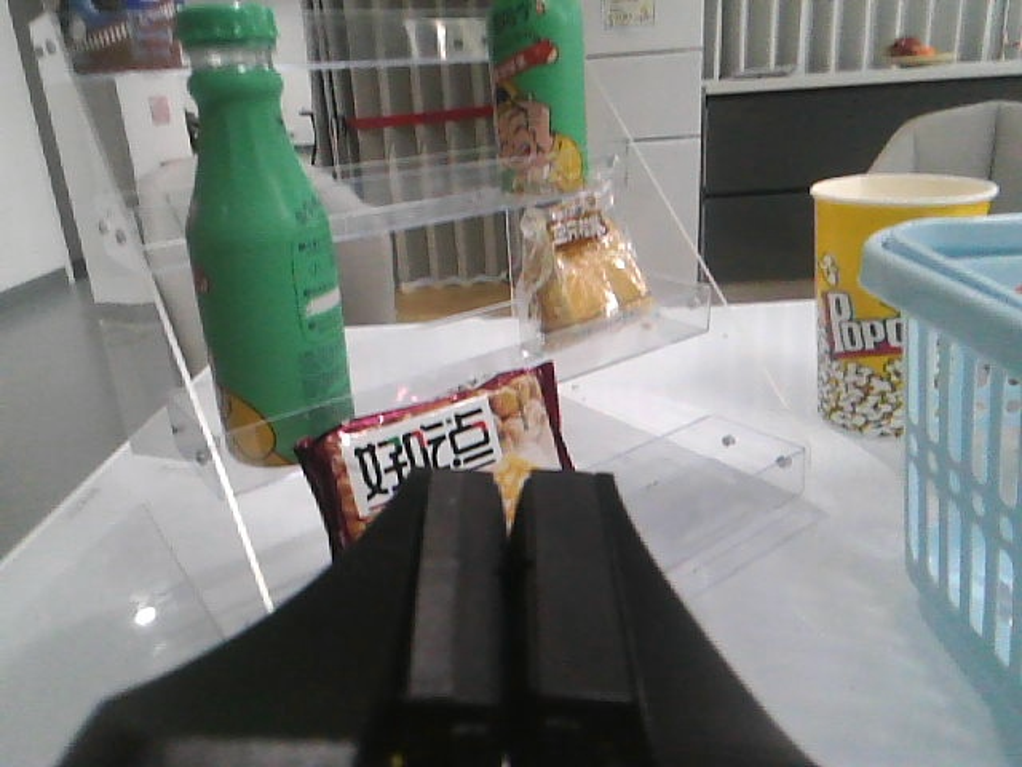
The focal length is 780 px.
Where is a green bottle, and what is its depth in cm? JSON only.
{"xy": [257, 232], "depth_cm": 35.0}
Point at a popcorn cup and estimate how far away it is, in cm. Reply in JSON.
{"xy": [859, 334], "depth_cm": 56.8}
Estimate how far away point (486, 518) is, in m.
0.102
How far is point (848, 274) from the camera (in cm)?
55.9
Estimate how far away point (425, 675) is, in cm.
7.4
